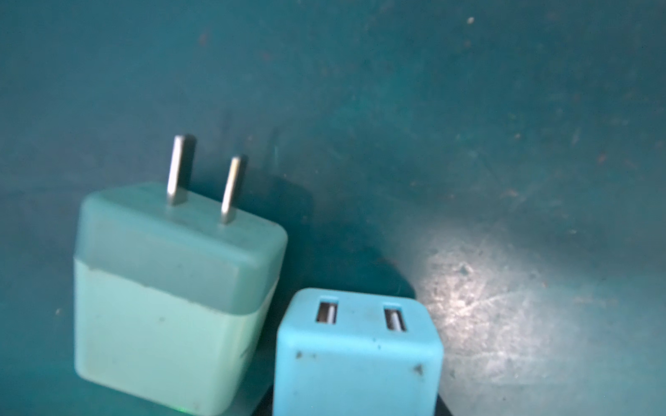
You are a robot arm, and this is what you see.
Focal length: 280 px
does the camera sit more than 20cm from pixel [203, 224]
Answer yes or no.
no
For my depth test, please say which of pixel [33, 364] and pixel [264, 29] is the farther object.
pixel [33, 364]
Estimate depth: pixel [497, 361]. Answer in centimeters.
9.0cm
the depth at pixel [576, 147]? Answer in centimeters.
7.3cm
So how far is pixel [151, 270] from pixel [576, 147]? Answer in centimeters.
11.2cm
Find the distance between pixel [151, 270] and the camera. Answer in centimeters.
6.7cm
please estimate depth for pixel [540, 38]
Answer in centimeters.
6.8cm
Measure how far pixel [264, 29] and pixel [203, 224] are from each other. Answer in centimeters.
4.9cm
